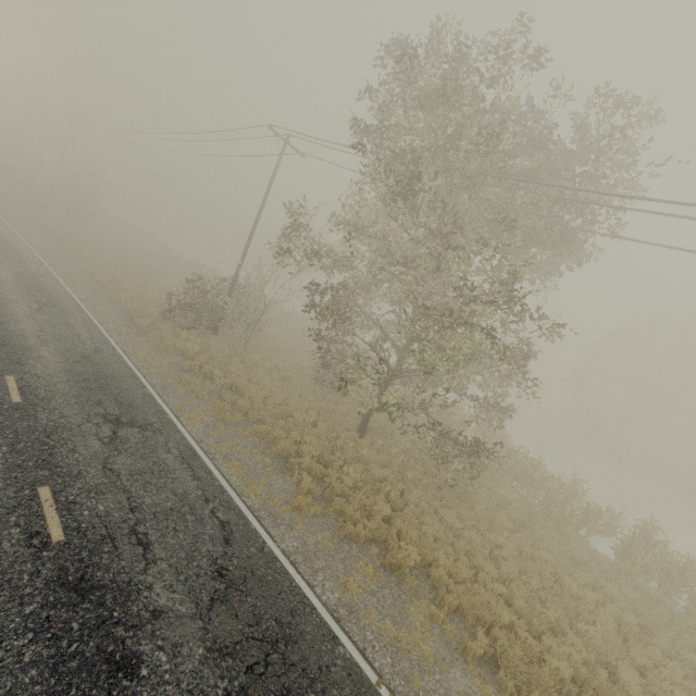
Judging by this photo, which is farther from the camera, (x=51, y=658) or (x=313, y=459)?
(x=313, y=459)

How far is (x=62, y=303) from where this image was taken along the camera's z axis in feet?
54.5

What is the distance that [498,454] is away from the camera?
12.8m

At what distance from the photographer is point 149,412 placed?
11.1 m

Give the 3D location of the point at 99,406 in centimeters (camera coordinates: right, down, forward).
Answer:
(-737, 173, 1033)

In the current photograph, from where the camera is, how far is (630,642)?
976 centimetres

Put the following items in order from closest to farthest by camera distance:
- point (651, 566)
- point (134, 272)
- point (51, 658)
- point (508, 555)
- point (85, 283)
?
1. point (51, 658)
2. point (508, 555)
3. point (651, 566)
4. point (85, 283)
5. point (134, 272)

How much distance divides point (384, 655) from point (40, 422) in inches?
378

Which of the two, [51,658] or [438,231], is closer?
[51,658]

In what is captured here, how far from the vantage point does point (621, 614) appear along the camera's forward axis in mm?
10359

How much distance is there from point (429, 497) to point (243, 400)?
8434mm

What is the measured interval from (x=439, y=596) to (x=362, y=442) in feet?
21.9

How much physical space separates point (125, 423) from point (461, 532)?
35.9ft

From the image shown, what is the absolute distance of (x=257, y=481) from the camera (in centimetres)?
1011

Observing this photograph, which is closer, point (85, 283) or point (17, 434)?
point (17, 434)

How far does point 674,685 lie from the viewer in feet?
27.0

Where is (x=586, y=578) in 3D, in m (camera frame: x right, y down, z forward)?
(7.75, 7.47, 11.30)

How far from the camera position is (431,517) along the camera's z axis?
458 inches

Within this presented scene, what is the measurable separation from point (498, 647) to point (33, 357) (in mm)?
15316

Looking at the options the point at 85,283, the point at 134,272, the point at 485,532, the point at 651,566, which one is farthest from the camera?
the point at 134,272
